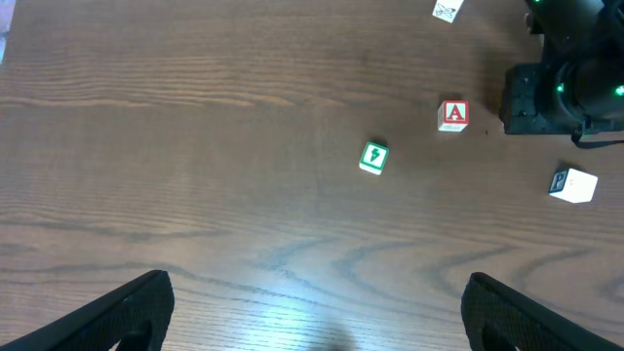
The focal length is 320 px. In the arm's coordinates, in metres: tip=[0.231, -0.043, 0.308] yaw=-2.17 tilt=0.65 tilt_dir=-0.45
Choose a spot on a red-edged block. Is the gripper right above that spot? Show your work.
Red-edged block: pixel (453, 111)
Spot straight below the gripper: (339, 247)
Error right in the picture ≈ 0.141 m
Error up in the picture ≈ 0.166 m
Picture right, in the arm's axes = (cos(yaw), sin(yaw)) = (cos(-2.17), sin(-2.17)) = (-0.564, -0.826)
Picture up, in the arm's axes = (-sin(yaw), cos(yaw)) = (0.826, -0.564)
Move = error right · picture right + error up · picture up = 0.141 · (-0.564, -0.826) + 0.166 · (0.826, -0.564) = (0.058, -0.210) m
Target = tip + move = (0.231, -0.043) + (0.058, -0.210) = (0.289, -0.253) m
Distance to move = √(0.058² + (-0.210)²) = 0.218 m
Lined up (within 0.02 m)? 0.218 ≥ 0.02, so no
